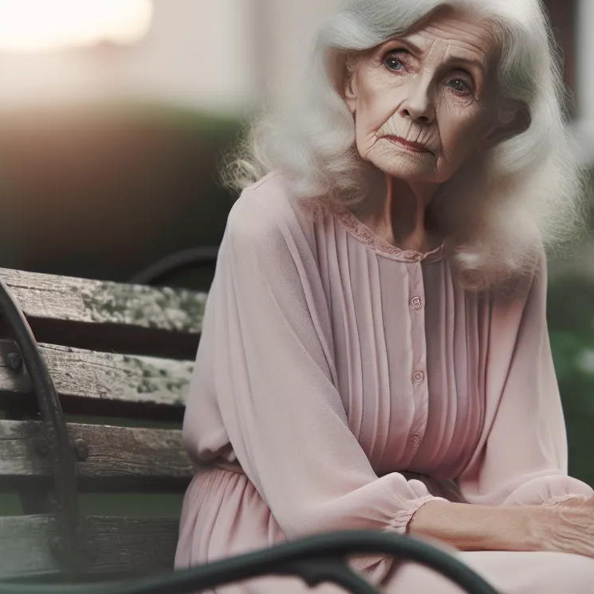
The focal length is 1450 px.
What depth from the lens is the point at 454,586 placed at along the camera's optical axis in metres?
2.48

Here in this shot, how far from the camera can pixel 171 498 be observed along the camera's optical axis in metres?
7.70

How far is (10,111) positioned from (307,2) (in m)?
3.96

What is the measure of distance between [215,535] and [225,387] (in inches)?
11.2

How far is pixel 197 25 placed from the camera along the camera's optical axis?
12.7m

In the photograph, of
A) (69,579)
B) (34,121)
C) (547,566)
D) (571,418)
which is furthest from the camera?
(34,121)

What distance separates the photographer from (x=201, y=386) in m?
2.86

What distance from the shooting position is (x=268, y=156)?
2949mm

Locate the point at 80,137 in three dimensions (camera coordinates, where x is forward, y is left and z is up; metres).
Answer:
(9.39, 1.40, 1.03)

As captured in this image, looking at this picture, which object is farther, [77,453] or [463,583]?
[77,453]

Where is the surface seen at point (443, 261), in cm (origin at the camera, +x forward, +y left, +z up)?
(296, -30, 7)

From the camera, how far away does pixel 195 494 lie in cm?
289

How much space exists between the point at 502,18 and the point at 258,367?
818 millimetres

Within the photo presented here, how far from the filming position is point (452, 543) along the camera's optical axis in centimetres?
252

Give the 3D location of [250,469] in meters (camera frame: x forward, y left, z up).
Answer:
(2.67, 0.09, -0.32)

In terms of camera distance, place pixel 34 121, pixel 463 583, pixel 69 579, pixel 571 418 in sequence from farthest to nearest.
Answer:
pixel 34 121 > pixel 571 418 > pixel 69 579 > pixel 463 583

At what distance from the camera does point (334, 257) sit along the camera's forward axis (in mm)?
2808

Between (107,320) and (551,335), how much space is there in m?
5.57

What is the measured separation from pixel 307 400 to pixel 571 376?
5495mm

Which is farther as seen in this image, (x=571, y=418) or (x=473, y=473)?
(x=571, y=418)

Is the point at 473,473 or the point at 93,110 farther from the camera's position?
the point at 93,110

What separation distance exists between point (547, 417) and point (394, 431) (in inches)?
15.9

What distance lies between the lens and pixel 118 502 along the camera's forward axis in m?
8.45
